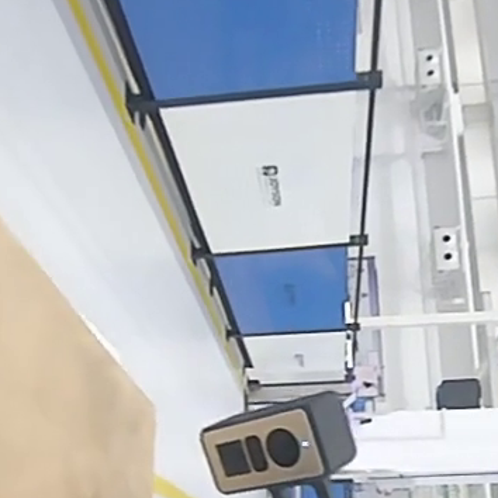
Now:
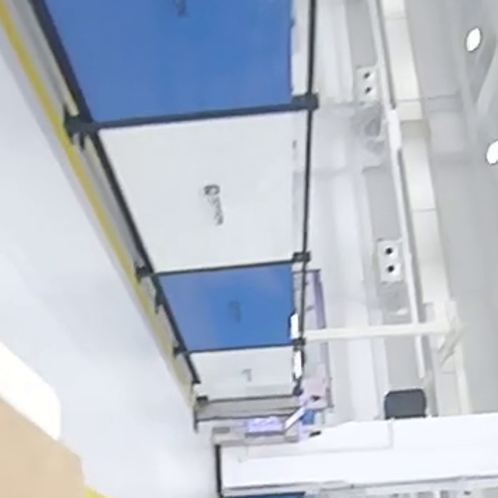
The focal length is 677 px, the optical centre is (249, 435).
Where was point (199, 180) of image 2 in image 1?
[257, 160]
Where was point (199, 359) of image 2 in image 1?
[251, 343]
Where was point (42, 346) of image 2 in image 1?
[98, 324]
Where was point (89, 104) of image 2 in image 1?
[150, 82]
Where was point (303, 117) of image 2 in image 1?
[365, 97]
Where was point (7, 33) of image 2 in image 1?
[72, 10]
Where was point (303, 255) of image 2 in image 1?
[359, 238]
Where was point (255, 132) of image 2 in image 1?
[315, 112]
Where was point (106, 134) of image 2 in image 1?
[166, 112]
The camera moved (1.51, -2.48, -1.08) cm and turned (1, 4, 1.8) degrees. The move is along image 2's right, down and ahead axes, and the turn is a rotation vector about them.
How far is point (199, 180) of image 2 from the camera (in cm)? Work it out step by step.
In image 1: (257, 160)
Lens distortion: small
Corrected for the turn = (257, 160) rotated by (-1, -4, -1.8) degrees = (201, 174)
Parallax in y = 174 - 180 = -6 px, too small to triangulate
Estimated depth ≈ 347.1 cm
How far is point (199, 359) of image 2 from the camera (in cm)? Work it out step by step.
In image 1: (251, 343)
Lens distortion: small
Corrected for the turn = (251, 343) rotated by (-1, -4, -1.8) degrees = (201, 356)
Parallax in y = 356 - 359 = -3 px, too small to triangulate
Estimated depth ≈ 566.4 cm
